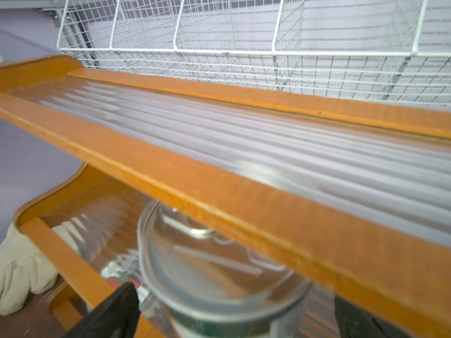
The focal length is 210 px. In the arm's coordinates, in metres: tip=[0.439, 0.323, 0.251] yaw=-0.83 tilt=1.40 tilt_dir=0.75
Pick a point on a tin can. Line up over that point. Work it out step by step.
Tin can: at (231, 297)
Spot straight below the gripper: (235, 295)
Gap right in the image ≈ 0.001 m
Gap up in the image ≈ -0.018 m
Image right, in the arm's axes = (cos(yaw), sin(yaw)) = (cos(-0.83), sin(-0.83)) = (0.675, -0.738)
Image up, in the arm's axes = (-sin(yaw), cos(yaw)) = (0.738, 0.675)
Move = gap right × image right + gap up × image up = 0.001 × (0.675, -0.738) + (-0.018) × (0.738, 0.675) = (-0.013, -0.013) m
Target = tip + move = (0.439, 0.323) + (-0.013, -0.013) = (0.426, 0.310) m
Distance to move = √((-0.013)² + (-0.013)²) = 0.018 m
Lined up already (within 0.02 m)? 0.018 < 0.02, so yes
